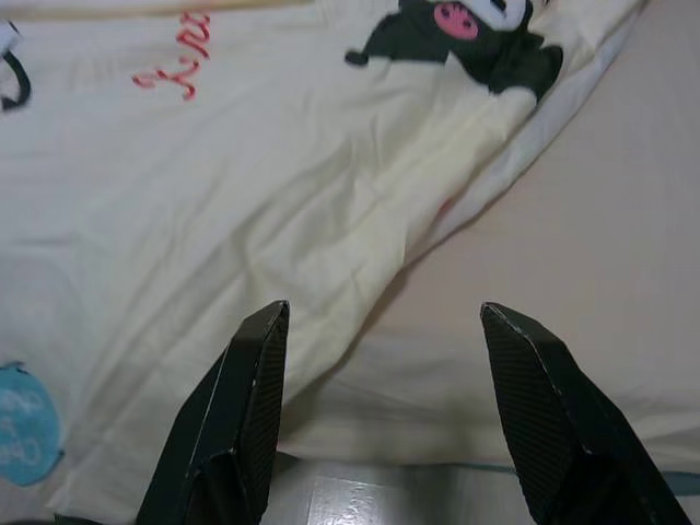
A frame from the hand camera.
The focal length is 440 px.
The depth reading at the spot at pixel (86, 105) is 28.7 cm.
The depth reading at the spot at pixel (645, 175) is 31.6 cm.
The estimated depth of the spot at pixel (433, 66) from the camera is 32.1 cm.
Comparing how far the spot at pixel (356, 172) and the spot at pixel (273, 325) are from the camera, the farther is the spot at pixel (356, 172).
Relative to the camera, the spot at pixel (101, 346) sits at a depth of 21.9 cm.
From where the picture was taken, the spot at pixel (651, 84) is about 37.1 cm away.
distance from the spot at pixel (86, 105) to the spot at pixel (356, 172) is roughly 18.0 cm
